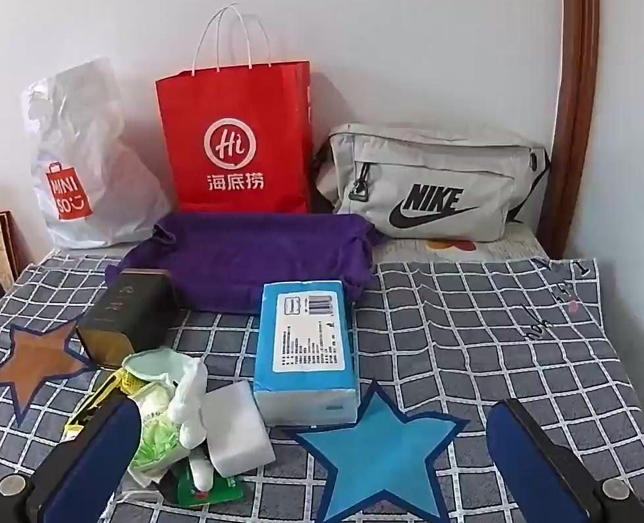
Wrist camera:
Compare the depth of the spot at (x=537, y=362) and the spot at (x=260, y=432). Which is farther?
The spot at (x=537, y=362)
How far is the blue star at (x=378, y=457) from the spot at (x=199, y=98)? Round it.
~55 cm
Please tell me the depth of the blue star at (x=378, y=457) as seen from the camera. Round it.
~32 cm
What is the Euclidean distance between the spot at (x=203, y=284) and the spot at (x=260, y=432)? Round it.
~23 cm
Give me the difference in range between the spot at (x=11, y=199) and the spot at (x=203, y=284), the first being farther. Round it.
~30 cm
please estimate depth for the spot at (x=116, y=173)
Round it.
~58 cm
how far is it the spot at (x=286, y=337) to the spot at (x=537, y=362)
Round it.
~28 cm
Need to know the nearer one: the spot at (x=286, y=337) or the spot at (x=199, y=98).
The spot at (x=286, y=337)
